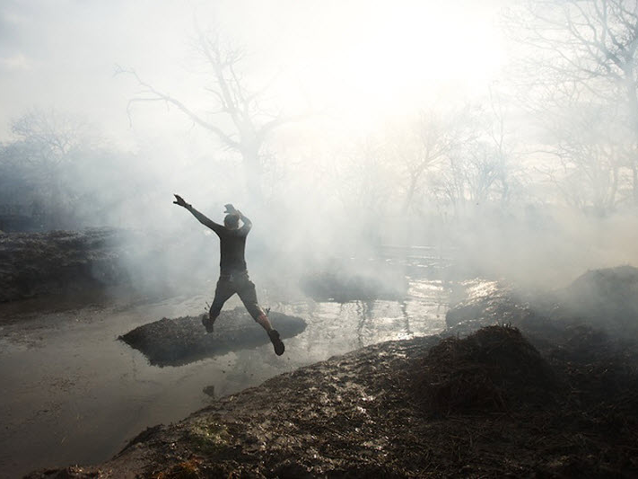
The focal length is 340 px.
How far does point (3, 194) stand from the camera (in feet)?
110

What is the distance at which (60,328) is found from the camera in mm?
7607

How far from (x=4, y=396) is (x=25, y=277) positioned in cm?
839

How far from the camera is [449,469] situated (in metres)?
2.85

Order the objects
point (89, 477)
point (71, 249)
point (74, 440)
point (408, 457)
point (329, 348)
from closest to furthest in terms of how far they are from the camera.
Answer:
point (89, 477)
point (408, 457)
point (74, 440)
point (329, 348)
point (71, 249)

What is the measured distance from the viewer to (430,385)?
13.8 feet

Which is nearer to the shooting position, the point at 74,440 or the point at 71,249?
the point at 74,440

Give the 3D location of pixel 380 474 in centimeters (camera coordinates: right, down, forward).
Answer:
(50, 195, 284)

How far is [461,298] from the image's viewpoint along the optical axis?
11018 millimetres

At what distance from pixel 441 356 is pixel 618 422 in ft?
6.02

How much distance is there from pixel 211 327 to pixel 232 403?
1.67 meters

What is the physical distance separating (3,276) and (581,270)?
17.7 m

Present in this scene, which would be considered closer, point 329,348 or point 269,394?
point 269,394

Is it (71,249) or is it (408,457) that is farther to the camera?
(71,249)

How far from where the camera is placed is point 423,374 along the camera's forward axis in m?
4.49

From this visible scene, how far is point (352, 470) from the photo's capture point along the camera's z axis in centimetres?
288

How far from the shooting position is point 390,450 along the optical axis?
10.4ft

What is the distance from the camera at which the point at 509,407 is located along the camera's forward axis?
387 centimetres

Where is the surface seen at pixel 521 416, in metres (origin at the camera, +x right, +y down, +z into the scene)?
(2.15, 1.88, 3.67)

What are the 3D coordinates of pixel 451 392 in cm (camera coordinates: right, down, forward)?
(156, 180, 405)

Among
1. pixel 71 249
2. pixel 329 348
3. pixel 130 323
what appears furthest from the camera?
pixel 71 249

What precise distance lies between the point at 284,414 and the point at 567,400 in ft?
10.5

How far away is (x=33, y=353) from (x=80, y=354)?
866 mm
